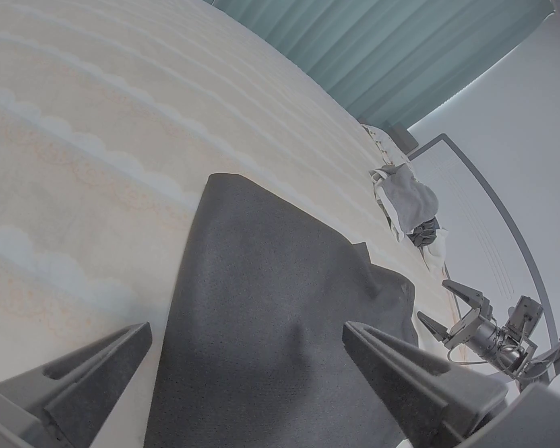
What distance separates the surface at <93, 180> from the camera?
0.088m, roughly.
Depth order question: does the surface at <348, 202> come after the surface at <146, 341> going away from the camera? (yes/no)
Yes.
Would you say the surface at <81, 300> lies more than 0.15m from where the camera is? (yes/no)
No.
Which is nearest the camera out of the surface at <110, 263> and the surface at <272, 62>?
It looks like the surface at <110, 263> is nearer.
Tell me if the surface at <270, 296> is beyond 0.3m from the camera. (yes/no)
No.
How much distance lies between the surface at <348, 202> and the surface at <110, 263>, point to point?
My estimate is 0.326m.
How far is the surface at <81, 300> from the surface at <272, 62>?
About 0.746m.
I need the actual distance from the surface at <146, 341> to the surface at <93, 180>, not the on-screen one.
0.093m
